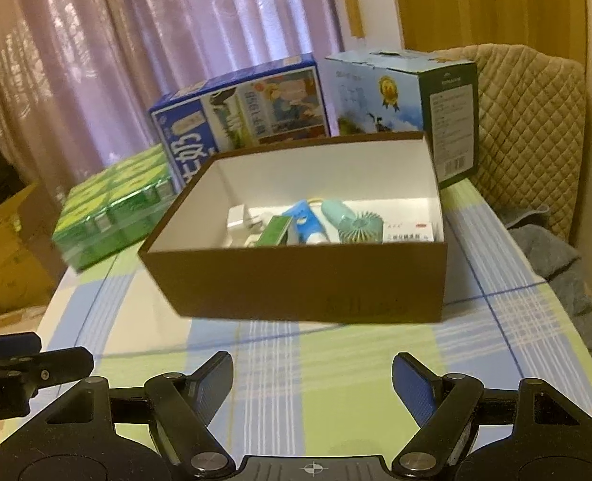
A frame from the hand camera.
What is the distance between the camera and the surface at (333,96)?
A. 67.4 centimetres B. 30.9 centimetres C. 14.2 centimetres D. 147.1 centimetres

A

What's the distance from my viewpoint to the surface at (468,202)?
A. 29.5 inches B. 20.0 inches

B

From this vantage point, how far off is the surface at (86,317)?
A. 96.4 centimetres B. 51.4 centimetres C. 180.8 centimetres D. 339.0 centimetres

B

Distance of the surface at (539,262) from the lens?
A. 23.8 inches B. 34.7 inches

A

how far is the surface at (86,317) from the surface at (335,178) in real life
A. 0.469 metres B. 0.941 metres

A

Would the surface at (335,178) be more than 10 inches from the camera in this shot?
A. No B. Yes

B

